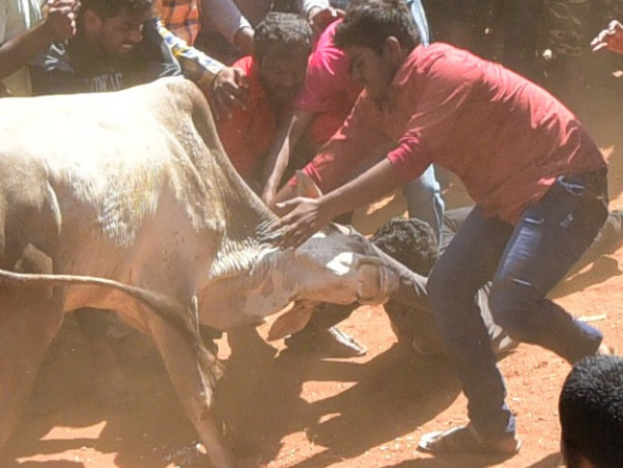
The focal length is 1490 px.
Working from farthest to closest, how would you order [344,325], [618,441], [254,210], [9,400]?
[344,325], [254,210], [9,400], [618,441]

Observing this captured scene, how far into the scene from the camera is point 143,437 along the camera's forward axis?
7.42 meters

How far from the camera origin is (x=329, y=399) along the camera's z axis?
7791mm

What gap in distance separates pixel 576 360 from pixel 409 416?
1.07 metres

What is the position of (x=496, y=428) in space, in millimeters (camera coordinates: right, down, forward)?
(853, 896, 6935)

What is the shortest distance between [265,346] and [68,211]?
92.8 inches

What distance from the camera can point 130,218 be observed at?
651 cm

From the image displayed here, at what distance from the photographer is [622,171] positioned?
34.4ft

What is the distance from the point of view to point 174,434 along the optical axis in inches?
293

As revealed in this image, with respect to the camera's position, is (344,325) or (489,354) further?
(344,325)

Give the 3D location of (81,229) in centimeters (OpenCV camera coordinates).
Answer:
(-96, -2, 629)

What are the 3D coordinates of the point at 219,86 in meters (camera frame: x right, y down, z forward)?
(-0.47, -0.75, 7.58)

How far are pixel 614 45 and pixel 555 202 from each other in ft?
2.76

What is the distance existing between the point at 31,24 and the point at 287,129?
4.60 feet

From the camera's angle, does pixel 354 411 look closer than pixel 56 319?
No

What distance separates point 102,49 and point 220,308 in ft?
4.59

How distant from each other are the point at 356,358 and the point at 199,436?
5.00 ft

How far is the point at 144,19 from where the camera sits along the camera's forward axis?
7302 millimetres

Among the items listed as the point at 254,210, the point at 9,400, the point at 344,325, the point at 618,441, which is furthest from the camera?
the point at 344,325

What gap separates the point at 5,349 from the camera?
599 cm

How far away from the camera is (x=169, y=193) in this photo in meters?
6.69

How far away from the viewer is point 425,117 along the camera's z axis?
6478 millimetres
